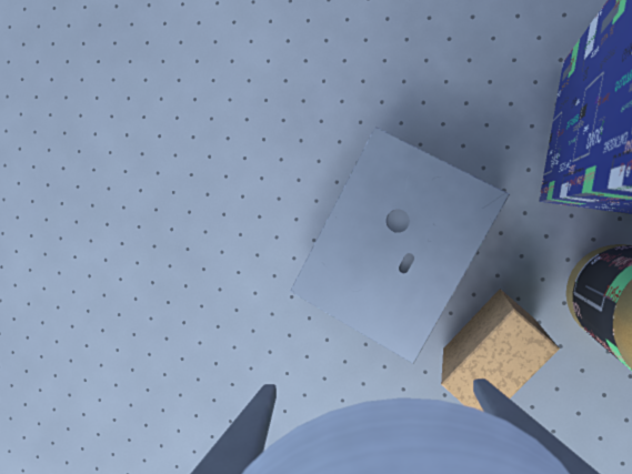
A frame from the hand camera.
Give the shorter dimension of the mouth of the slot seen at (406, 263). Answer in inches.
0.2 inches

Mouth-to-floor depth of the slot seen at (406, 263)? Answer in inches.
0.2 inches

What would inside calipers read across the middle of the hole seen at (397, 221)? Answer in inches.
0.4 inches

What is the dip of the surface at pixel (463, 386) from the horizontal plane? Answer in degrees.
0 degrees

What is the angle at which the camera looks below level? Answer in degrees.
75 degrees

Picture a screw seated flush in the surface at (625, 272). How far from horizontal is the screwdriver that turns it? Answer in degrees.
0 degrees

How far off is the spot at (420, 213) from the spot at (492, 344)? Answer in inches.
2.6 inches

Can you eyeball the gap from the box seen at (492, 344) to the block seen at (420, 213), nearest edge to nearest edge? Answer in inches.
0.5 inches

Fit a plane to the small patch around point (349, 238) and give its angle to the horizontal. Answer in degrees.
0 degrees

